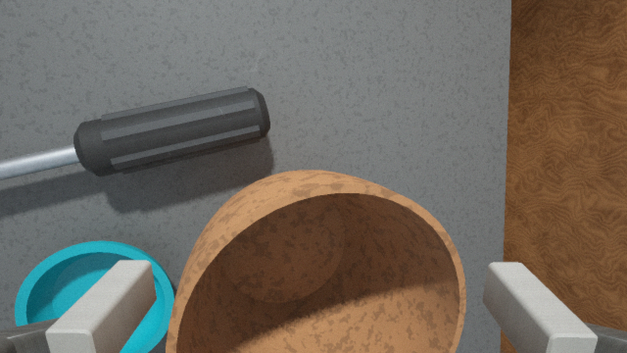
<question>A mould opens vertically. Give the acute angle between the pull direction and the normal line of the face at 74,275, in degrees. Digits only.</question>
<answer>0</answer>
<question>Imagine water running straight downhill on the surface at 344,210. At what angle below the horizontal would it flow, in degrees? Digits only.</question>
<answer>67</answer>
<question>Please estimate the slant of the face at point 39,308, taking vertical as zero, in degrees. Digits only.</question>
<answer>31</answer>
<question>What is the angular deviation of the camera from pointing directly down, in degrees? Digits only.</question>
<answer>20</answer>
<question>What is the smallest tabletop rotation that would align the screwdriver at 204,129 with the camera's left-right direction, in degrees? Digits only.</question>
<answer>12</answer>
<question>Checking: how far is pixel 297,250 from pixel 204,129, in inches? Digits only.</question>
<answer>2.8</answer>
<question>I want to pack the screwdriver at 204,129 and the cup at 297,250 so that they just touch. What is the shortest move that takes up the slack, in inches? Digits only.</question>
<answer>0.6</answer>
